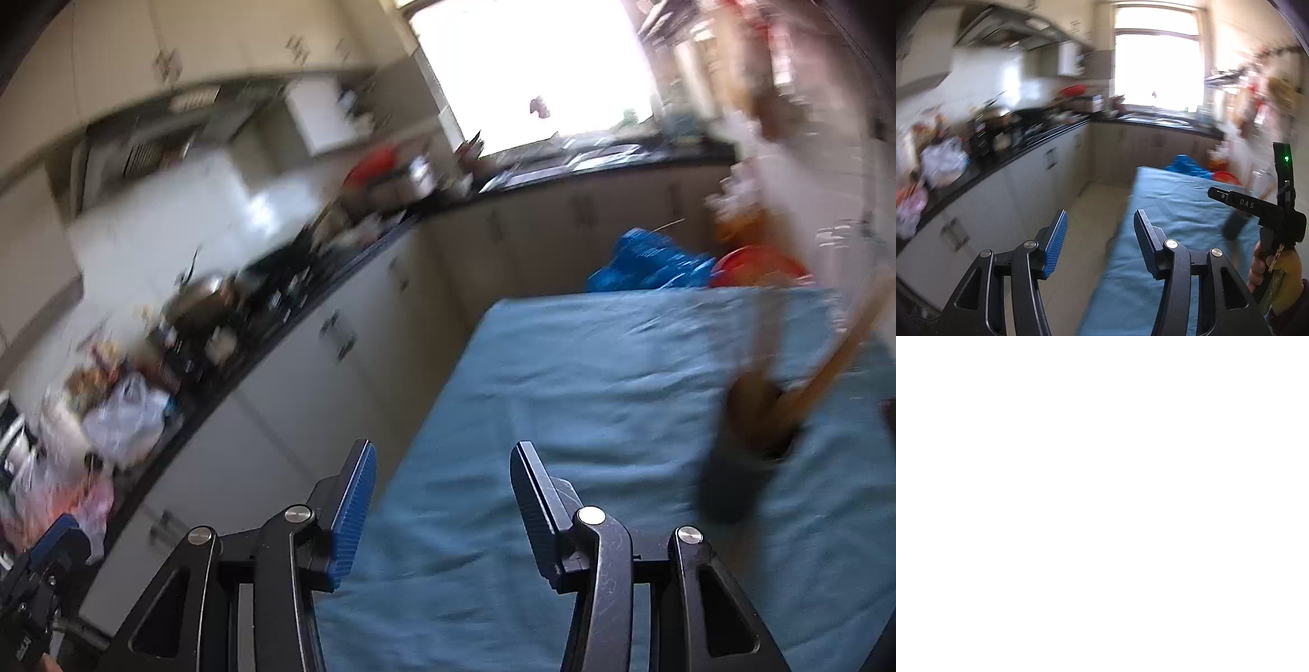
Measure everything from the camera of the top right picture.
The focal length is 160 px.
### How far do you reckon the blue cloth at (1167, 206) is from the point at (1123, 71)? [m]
2.043 m

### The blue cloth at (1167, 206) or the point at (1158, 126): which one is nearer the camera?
The blue cloth at (1167, 206)

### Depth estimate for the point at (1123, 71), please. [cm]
186.2 cm

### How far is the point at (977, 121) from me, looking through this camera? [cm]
58.2 cm

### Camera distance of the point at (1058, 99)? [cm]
177.9 cm

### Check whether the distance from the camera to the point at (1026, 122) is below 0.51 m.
No

